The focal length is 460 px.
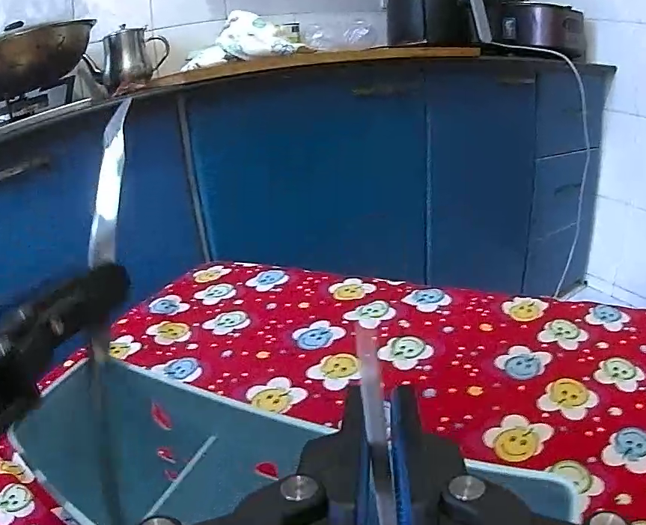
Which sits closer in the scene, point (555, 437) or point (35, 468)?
point (35, 468)

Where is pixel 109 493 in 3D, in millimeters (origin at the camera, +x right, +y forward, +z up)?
(-101, 176, -103)

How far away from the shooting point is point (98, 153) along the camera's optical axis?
592 millimetres

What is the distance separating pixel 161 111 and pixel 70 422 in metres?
0.552

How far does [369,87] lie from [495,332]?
0.573 meters

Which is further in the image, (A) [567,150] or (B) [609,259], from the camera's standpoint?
(B) [609,259]

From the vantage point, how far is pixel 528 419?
0.249m

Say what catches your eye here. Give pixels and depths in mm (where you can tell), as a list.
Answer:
- upright white chopstick (367, 384)
- blue utensil box (195, 437): 170 mm

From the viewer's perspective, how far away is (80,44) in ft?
2.290

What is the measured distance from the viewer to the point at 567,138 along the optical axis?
1130 mm

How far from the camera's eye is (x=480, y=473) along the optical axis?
0.114 meters

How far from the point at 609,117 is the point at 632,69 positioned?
185 millimetres

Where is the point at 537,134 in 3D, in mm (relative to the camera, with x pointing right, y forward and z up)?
(540, 1055, 336)

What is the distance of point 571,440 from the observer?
0.740ft

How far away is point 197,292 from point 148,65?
73.9cm

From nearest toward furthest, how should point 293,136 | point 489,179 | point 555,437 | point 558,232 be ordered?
point 555,437, point 293,136, point 489,179, point 558,232

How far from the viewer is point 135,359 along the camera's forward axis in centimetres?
35.1

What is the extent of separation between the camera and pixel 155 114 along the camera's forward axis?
61.6 cm
